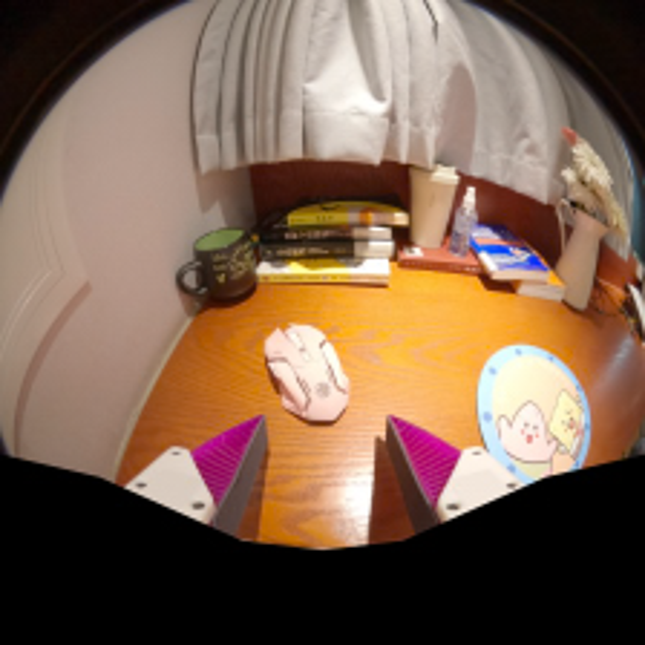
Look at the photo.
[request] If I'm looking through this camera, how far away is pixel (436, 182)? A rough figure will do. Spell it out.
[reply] Three hundred thirty-eight millimetres
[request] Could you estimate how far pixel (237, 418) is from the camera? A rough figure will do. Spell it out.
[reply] Two hundred thirty-one millimetres
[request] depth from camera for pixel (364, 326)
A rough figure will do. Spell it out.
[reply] Three hundred twenty-two millimetres
